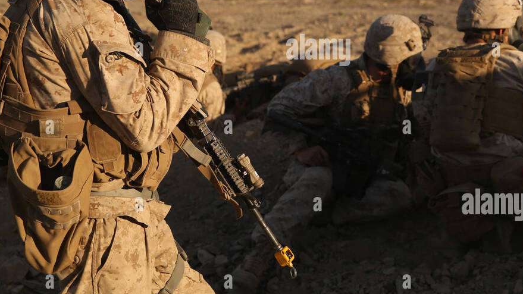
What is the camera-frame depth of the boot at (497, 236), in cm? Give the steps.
Opposite edges: (501, 218), (501, 254)
Physical size across the view ≈ 26.7 cm
Size in pixels = 254 − 218 = 36 px
Focal length ≈ 600 px
Distance from the camera = focal length × physical size / size in pixels = 600 × 26.7 / 36 = 445.0 cm
